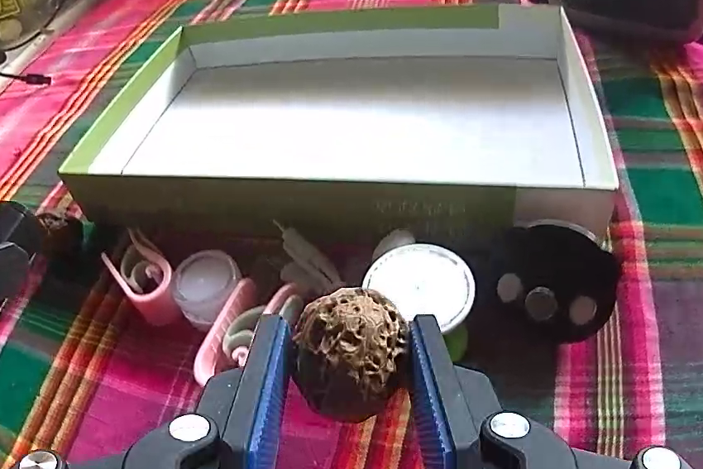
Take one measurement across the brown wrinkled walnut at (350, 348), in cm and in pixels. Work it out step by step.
Actual size ~ 3.1 cm
Endpoints: (350, 288), (350, 422)
Size in pixels = 422 - 288 = 134 px
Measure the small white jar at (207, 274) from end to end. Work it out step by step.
Actual size ~ 2.9 cm
Endpoints: (182, 315), (222, 251)
Size in pixels = sqrt((222 - 182)**2 + (315 - 251)**2) = 75 px
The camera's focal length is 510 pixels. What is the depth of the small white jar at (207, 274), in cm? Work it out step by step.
Depth = focal length * actual size / size in pixels = 510 * 2.9 / 75 = 19.7 cm
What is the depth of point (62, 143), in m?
0.31
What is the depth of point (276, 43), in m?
0.31
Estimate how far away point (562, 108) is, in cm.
24.5
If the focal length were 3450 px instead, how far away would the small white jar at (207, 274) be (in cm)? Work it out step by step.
Depth = focal length * actual size / size in pixels = 3450 * 2.9 / 75 = 133.4 cm
